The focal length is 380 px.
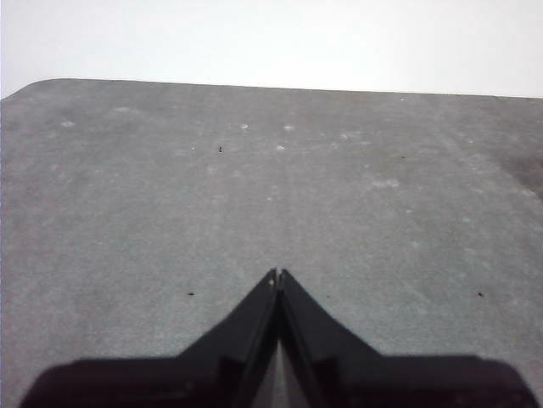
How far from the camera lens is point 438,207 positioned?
0.395 meters

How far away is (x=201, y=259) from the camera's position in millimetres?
311

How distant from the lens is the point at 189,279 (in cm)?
29.2

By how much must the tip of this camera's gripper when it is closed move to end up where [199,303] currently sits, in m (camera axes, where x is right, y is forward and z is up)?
(-0.055, 0.140, -0.043)

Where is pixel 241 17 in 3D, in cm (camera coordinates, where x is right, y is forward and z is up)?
(-6.1, 64.1, 31.0)

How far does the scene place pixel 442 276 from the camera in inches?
12.23

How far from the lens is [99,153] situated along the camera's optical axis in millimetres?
453

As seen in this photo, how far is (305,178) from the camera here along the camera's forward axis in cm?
43.1

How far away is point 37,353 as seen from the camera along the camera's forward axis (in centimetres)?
23.4

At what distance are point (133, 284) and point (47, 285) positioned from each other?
6.0 cm

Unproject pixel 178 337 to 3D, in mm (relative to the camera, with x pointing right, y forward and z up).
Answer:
(-64, 249, -85)

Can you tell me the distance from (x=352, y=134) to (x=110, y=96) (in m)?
0.386

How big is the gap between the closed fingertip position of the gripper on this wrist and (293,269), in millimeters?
177

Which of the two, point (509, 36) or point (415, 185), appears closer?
point (415, 185)

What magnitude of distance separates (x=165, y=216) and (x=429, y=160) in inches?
12.98

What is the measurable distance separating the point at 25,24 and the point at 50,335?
23.71 inches

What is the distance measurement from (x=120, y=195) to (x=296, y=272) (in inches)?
7.70

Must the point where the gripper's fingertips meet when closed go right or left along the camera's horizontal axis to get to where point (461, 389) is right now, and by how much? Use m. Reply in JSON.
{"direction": "right", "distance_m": 0.025}

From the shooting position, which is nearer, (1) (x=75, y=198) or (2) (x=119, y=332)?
(2) (x=119, y=332)

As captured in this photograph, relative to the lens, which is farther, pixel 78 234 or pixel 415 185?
pixel 415 185

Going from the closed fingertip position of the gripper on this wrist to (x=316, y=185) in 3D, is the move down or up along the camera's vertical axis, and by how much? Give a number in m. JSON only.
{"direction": "up", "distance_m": 0.048}

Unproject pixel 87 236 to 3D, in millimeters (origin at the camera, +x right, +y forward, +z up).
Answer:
(-160, 326, -27)

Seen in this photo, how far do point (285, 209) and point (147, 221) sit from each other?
0.425ft

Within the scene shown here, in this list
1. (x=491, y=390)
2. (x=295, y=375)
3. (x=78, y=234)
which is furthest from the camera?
(x=78, y=234)

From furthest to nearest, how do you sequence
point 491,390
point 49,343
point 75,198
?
point 75,198 → point 49,343 → point 491,390

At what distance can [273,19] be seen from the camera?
0.644 m

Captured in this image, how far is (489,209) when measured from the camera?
39.9 cm
